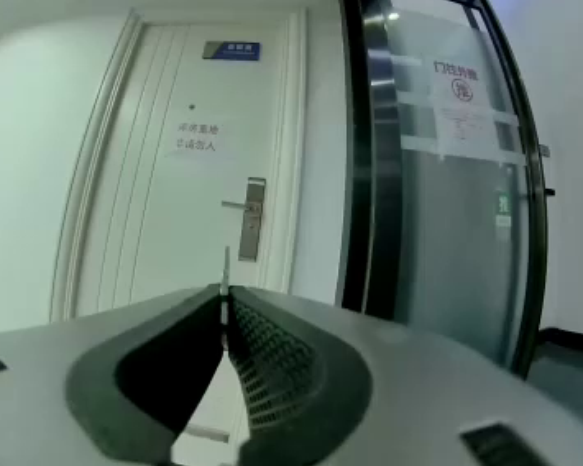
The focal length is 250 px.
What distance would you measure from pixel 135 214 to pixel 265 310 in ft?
3.540

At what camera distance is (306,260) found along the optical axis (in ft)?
3.366

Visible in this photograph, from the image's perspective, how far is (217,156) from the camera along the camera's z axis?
1.013 m

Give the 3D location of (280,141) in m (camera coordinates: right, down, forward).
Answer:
(-0.039, -0.389, 1.028)

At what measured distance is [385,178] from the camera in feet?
2.912

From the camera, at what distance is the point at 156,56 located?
3.205 ft

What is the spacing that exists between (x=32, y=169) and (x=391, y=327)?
1.532 metres

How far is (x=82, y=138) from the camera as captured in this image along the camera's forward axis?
2.806 feet

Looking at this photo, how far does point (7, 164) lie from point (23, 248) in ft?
1.688

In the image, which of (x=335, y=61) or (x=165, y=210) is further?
(x=335, y=61)

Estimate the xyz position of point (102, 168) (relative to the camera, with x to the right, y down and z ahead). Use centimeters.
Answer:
(-87.7, -27.2, 91.6)

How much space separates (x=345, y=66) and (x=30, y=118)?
1786 millimetres

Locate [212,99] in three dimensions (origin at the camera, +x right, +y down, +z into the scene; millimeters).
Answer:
(-358, -633, 1020)

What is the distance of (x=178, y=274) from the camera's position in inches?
38.03

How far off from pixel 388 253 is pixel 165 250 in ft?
2.792

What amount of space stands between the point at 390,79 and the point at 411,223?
1.946ft

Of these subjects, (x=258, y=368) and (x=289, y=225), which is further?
(x=289, y=225)

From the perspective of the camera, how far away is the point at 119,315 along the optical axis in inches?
2.84

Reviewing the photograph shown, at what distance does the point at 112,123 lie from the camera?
0.926m

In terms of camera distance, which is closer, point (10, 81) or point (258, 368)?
point (258, 368)

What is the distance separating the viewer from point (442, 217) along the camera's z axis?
37.63 inches
